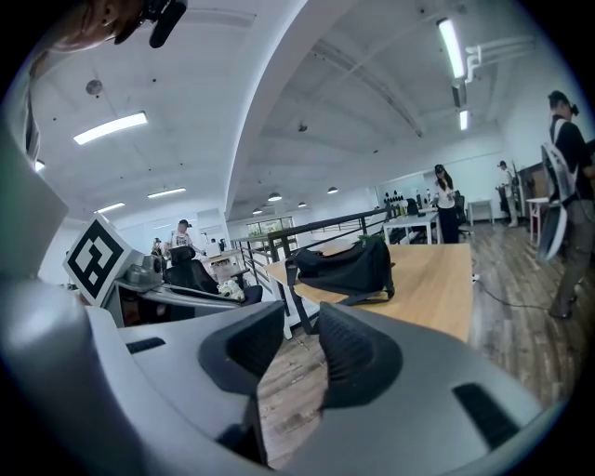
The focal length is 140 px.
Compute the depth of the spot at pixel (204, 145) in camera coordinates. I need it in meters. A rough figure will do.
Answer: 2.8 m
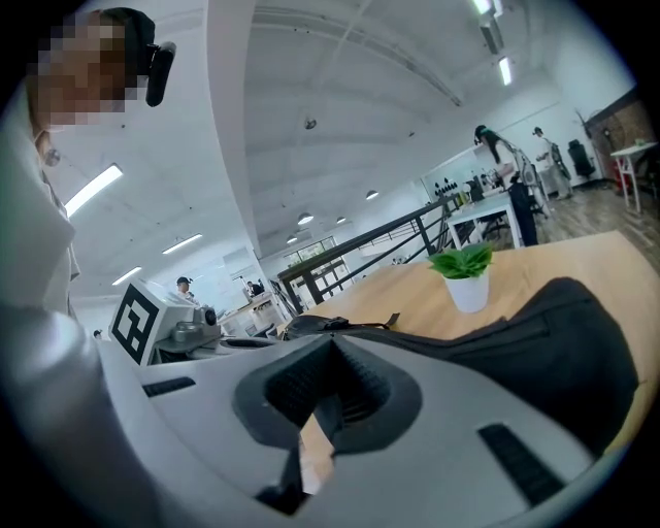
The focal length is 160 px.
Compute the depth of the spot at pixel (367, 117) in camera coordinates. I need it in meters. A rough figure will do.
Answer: 2.8 m
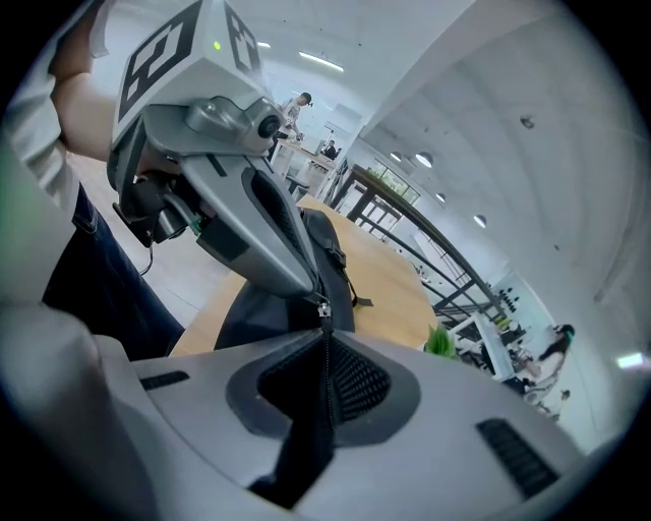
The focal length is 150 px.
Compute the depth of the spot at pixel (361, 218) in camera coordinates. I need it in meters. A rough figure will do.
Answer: 1.0 m
